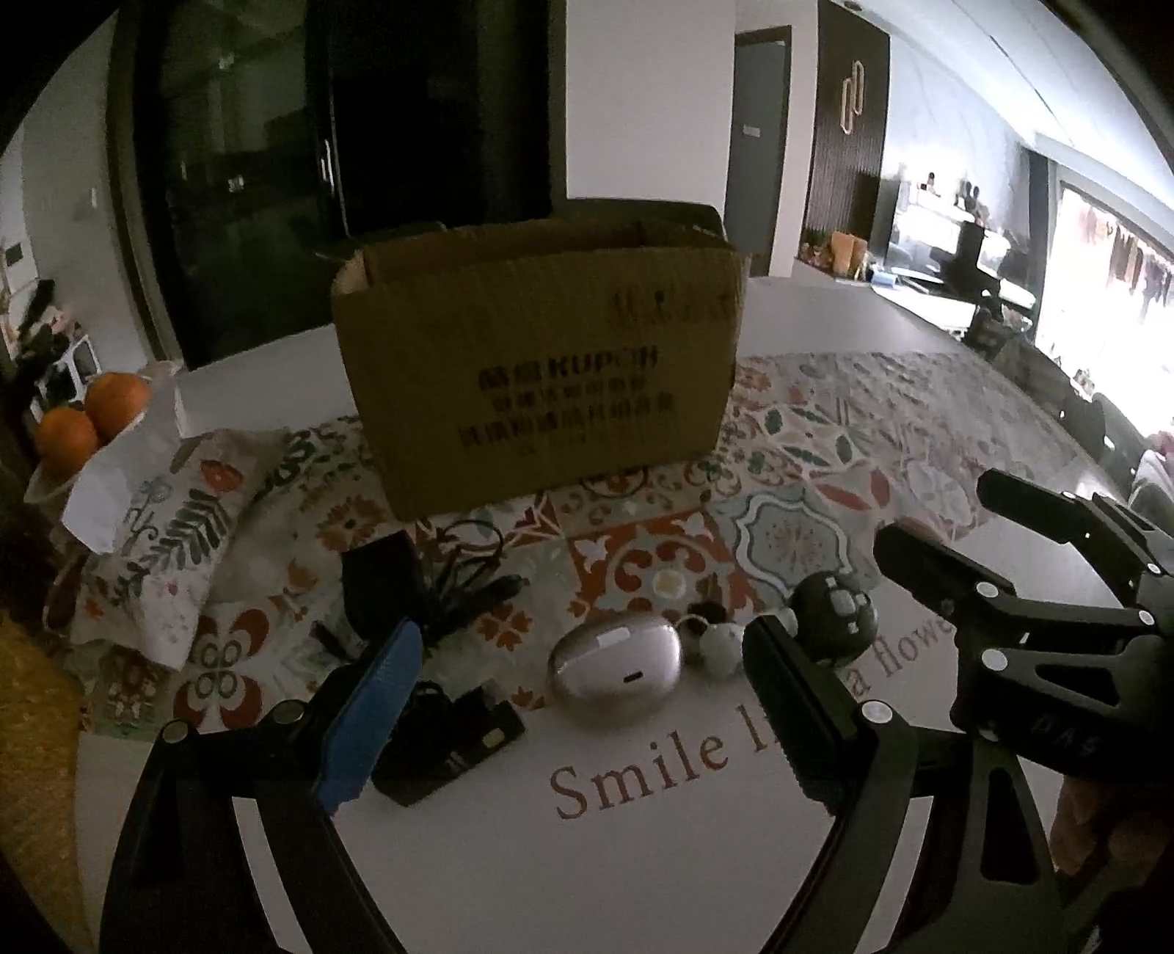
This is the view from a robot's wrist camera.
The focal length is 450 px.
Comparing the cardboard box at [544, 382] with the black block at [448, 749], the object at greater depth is the cardboard box.
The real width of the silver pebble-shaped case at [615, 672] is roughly 6 cm.
